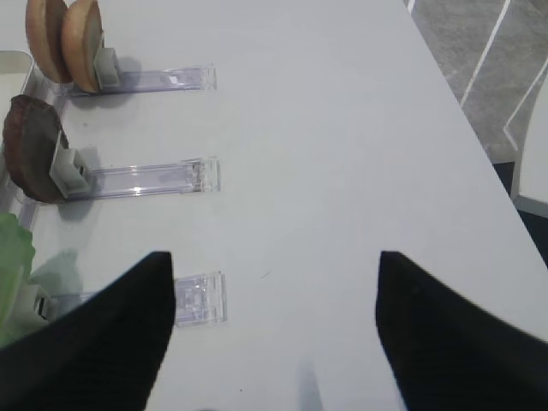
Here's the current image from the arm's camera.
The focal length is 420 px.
Which is farther away in this picture, the spot at pixel [378, 55] or the spot at pixel [289, 334]? Reply in plain English. Farther: the spot at pixel [378, 55]
Calculate the distance from the spot at pixel [170, 14] to the spot at pixel [289, 334]. Reply in plain English. roughly 18.4 inches
Calculate the distance from the spot at pixel [337, 95] to the spot at pixel [340, 282]. Reply in plain English. Roughly 9.1 inches.
How far from the camera would you say the spot at pixel [85, 114] is? Reply in plain English. It's about 17.9 inches away.
What is the range offset of the spot at pixel [170, 14] behind the spot at pixel [150, 139]? Reply in plain English. It's 5.7 inches farther away.
